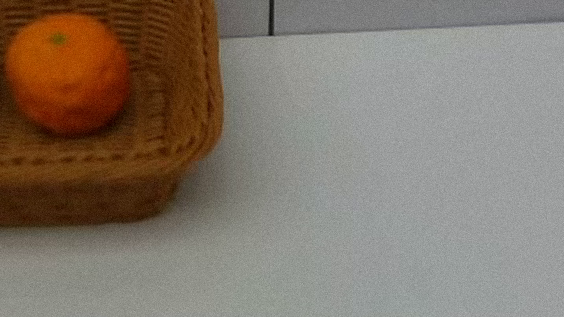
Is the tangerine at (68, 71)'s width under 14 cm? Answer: yep
